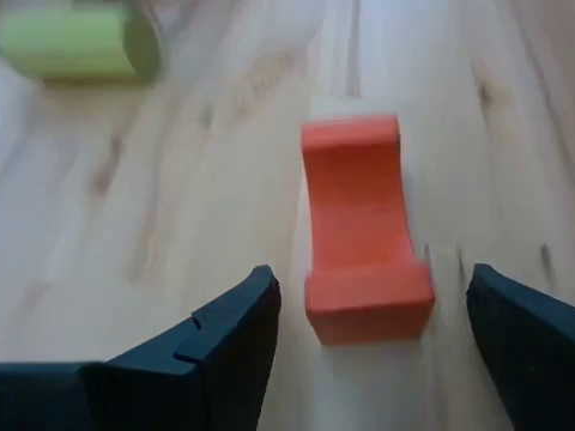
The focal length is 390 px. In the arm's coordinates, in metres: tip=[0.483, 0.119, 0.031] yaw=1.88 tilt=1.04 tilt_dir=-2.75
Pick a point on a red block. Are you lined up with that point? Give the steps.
Red block: pixel (363, 226)
Where the gripper would land if lowered vertically: (372, 287)
Error right in the picture: about -0.001 m
Error up in the picture: about 0.015 m
Picture right, in the arm's axes = (cos(yaw), sin(yaw)) = (cos(1.88), sin(1.88)) = (-0.304, 0.953)
Picture up, in the arm's axes = (-sin(yaw), cos(yaw)) = (-0.953, -0.304)
Move = error right * picture right + error up * picture up = -0.001 * (-0.304, 0.953) + 0.015 * (-0.953, -0.304) = (-0.014, -0.006) m
Target = tip + move = (0.483, 0.119) + (-0.014, -0.006) = (0.469, 0.113) m
Length of the move = sqrt((-0.014)^2 + (-0.006)^2) = 0.015 m
Lined up (within 0.02 m)? 0.015 < 0.02, so yes
